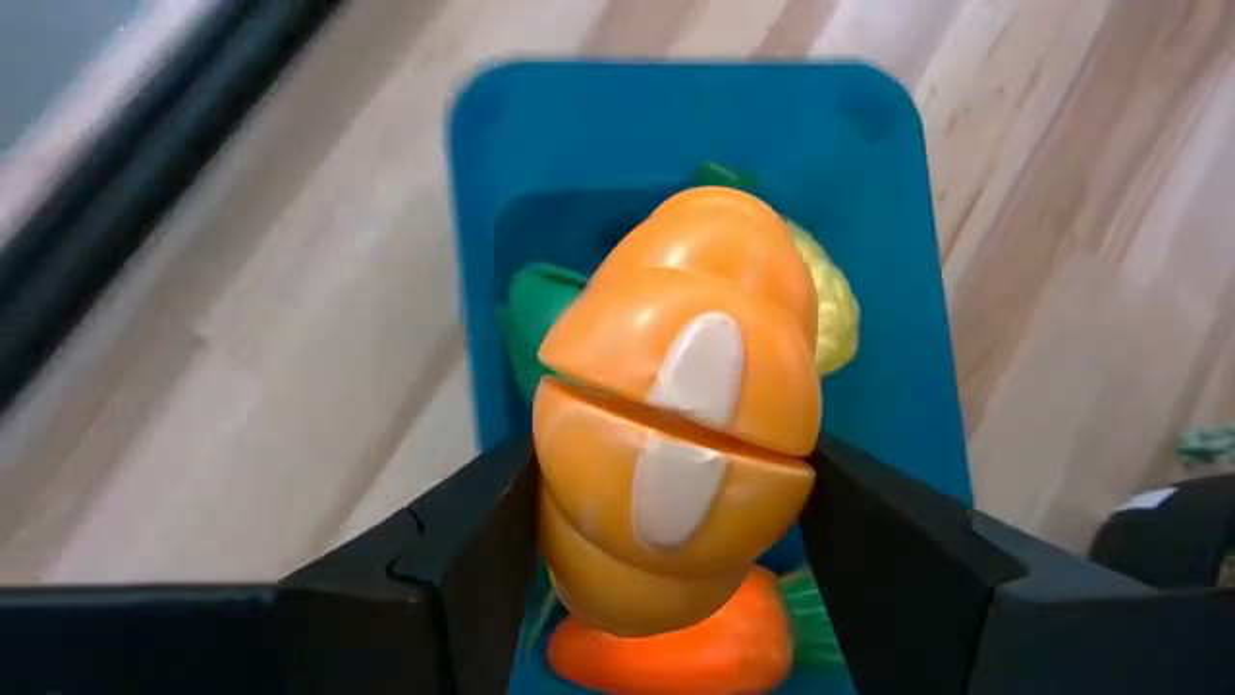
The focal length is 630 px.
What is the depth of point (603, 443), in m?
0.081
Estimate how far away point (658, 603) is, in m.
0.088
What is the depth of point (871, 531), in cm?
8.0
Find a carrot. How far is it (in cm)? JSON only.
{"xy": [726, 655], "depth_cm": 17.2}
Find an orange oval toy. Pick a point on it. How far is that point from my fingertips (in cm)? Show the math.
Where the fingertips would meet: pixel (679, 462), depth ~ 11.0 cm
Orange oval toy: pixel (680, 408), depth ~ 8.0 cm
Forward = object depth - fingertip depth = 8.0 - 11.0 = -3.0 cm
Right of the fingertips ~ -0.3 cm
Down from the fingertips ~ -1.2 cm
Total distance = sqrt(forward**2 + right**2 + down**2) = sqrt((-3.0)**2 + (-0.3)**2 + (-1.2)**2) = 3.2 cm
